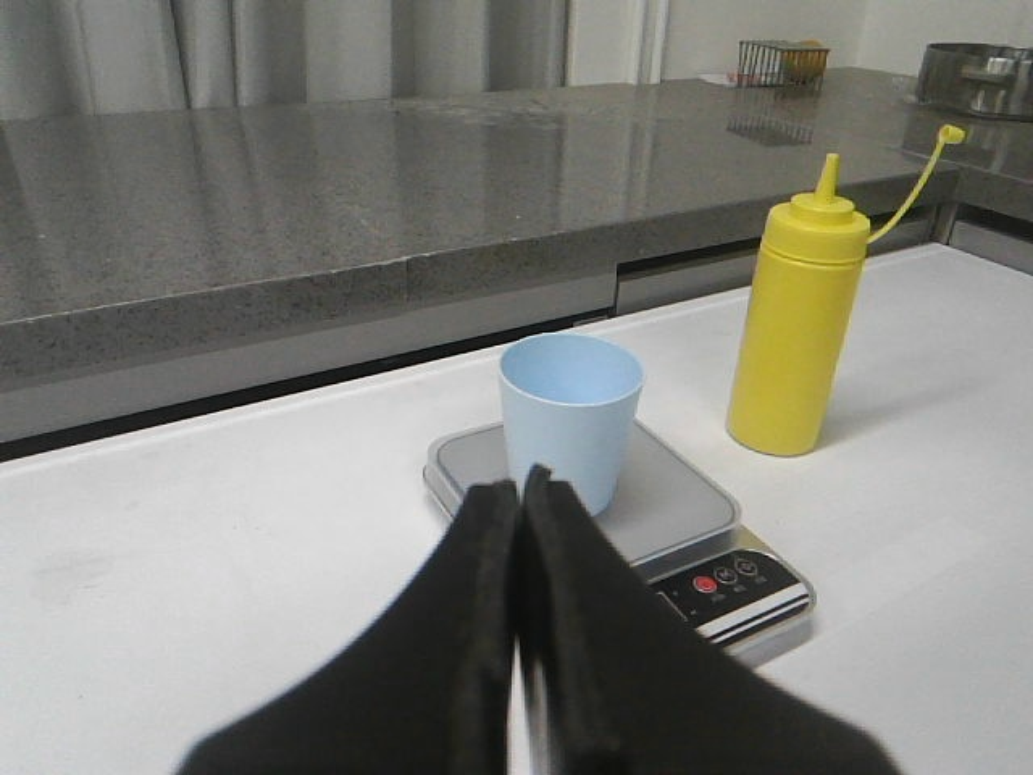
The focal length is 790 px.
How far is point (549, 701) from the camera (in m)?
0.081
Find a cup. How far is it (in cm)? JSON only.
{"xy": [568, 386], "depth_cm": 45.0}
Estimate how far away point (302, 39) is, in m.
1.170
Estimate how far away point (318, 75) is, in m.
1.199
